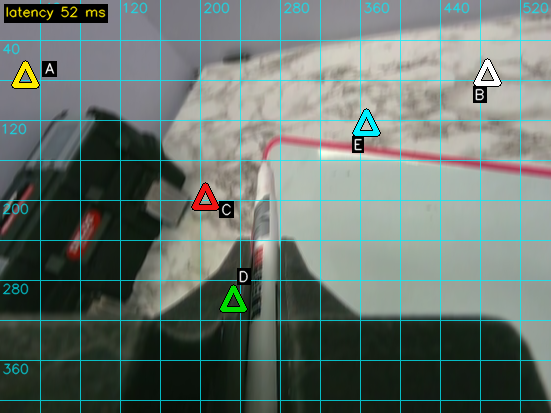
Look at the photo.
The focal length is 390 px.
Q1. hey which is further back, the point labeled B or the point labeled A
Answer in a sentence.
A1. Comparing the point labeled A and the point labeled B, the more distant object is the point labeled A.

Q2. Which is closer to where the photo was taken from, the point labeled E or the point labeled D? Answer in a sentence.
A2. Depth-wise, of the point labeled E and the point labeled D, the nearer is the point labeled D.

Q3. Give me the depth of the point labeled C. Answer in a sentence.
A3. The point labeled C sits 724mm from the camera.

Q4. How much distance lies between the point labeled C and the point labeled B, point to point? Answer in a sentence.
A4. Between the point labeled C and the point labeled B, the distance is 508mm.

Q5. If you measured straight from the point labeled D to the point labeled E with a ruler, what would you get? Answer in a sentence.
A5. The point labeled E lies at a distance from the point labeled D of about 571mm.

